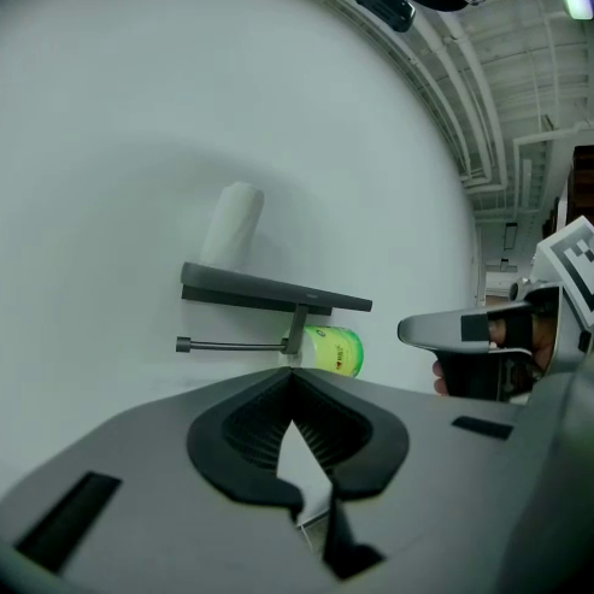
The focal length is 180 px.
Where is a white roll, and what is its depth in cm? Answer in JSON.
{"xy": [230, 224], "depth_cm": 18.8}
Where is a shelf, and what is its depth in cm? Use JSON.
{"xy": [275, 294], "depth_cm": 19.4}
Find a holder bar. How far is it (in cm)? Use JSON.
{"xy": [230, 346], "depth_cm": 19.4}
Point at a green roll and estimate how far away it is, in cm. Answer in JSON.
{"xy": [331, 351], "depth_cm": 22.6}
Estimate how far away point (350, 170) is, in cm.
36.2
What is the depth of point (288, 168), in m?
0.287
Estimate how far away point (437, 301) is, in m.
0.718
